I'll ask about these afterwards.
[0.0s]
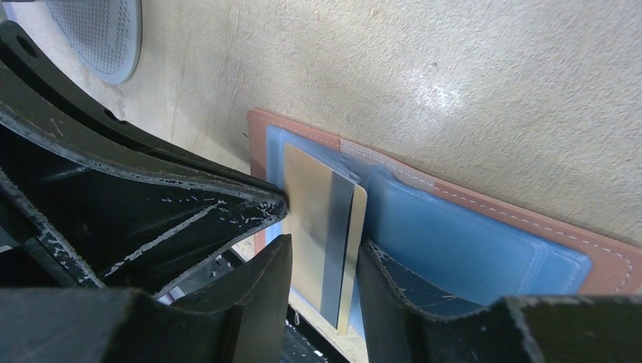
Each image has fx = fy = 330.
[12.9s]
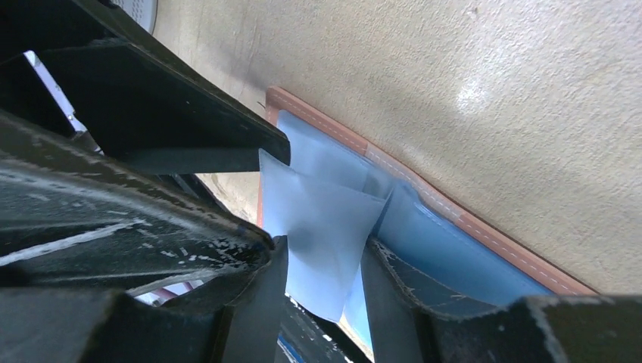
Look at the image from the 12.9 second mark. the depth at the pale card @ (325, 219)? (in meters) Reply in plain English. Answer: It's about 0.13 m away.
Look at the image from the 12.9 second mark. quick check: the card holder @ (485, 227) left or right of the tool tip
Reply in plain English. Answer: Right, I think.
